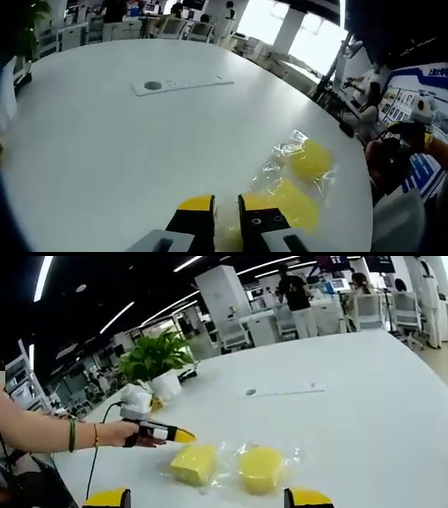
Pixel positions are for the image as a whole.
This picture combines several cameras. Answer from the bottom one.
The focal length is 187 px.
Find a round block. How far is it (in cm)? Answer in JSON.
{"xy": [260, 468], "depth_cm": 29.5}
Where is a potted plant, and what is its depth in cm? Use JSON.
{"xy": [154, 358], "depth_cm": 81.5}
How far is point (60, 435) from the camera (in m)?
0.315
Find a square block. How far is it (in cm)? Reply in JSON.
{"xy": [194, 463], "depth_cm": 37.4}
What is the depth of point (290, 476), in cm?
29.3
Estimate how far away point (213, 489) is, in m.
0.346
